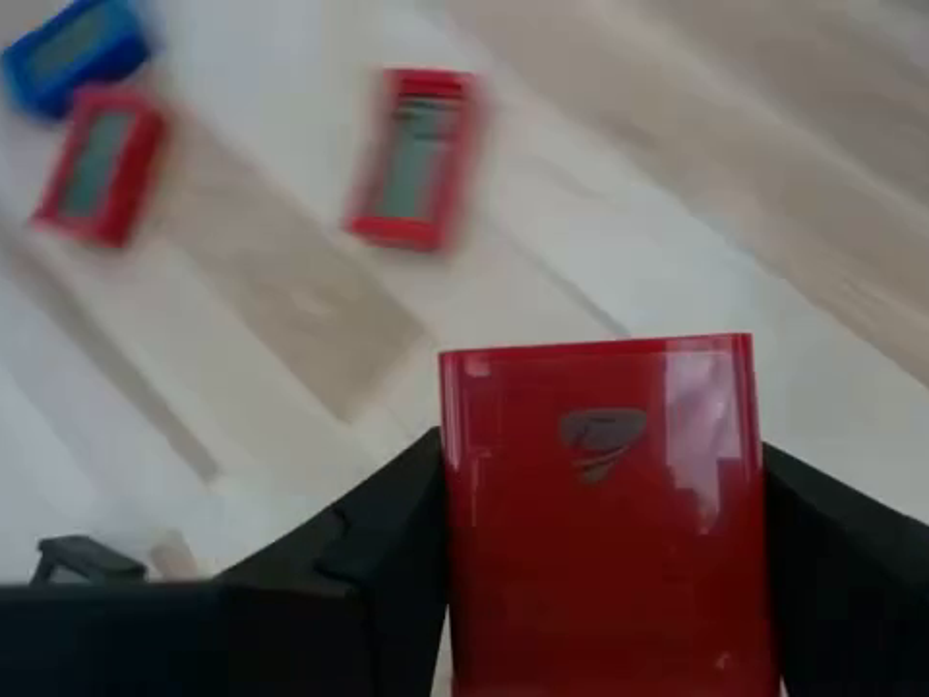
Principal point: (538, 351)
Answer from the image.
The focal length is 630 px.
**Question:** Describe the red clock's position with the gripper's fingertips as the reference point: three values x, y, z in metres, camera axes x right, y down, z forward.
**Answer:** (-0.056, -0.087, 0.115)

